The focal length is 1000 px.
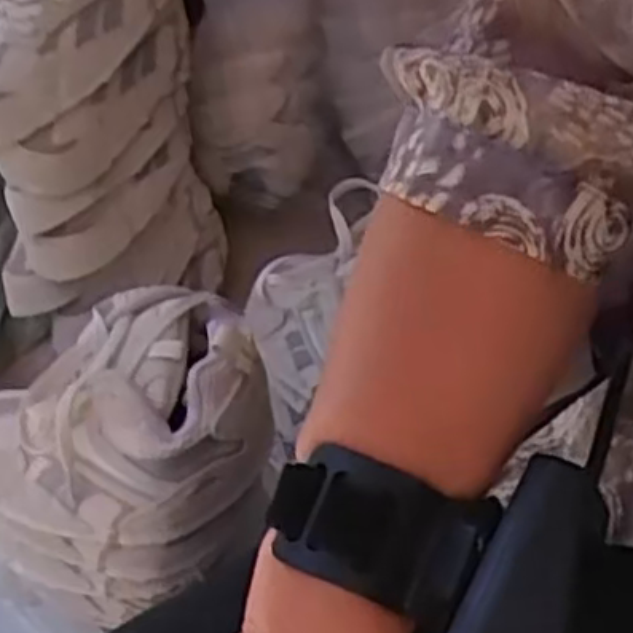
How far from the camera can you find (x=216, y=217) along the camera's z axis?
955 millimetres

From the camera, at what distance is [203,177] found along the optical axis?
96.4 centimetres

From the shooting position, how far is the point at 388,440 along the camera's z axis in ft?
0.91

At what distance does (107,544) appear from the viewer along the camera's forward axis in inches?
21.07

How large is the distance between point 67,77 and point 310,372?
30.3 cm

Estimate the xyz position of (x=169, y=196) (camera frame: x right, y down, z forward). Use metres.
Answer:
(-0.130, -0.104, 0.885)

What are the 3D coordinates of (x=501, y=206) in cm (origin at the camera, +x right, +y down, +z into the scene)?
(5.0, -2.9, 27.5)

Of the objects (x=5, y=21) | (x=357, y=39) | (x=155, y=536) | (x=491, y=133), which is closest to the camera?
(x=491, y=133)

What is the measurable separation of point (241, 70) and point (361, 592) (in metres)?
0.75

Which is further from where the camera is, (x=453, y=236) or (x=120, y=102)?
(x=120, y=102)

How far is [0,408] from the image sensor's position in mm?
612

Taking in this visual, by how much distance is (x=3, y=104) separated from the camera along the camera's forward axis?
76.7 cm

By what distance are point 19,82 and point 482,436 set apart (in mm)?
591

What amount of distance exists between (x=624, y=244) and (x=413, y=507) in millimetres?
96

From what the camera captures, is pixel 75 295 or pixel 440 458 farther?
pixel 75 295

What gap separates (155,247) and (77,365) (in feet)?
1.04

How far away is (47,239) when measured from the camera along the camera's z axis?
2.652 ft

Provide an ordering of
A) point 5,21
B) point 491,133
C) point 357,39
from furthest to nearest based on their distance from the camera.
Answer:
point 357,39 > point 5,21 > point 491,133

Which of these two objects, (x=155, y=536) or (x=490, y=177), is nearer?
(x=490, y=177)

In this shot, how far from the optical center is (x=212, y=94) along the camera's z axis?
102.4 centimetres

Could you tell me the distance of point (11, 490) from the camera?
1.915 feet

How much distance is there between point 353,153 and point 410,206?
0.71 metres

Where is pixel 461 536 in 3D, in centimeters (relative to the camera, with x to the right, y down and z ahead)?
(4.1, 6.2, 27.7)
